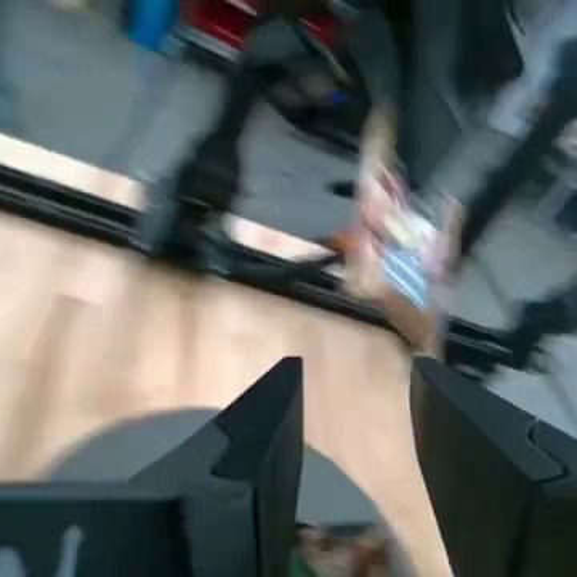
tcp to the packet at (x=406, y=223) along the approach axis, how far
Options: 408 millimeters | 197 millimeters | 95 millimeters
95 millimeters
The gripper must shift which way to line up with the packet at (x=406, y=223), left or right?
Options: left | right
right
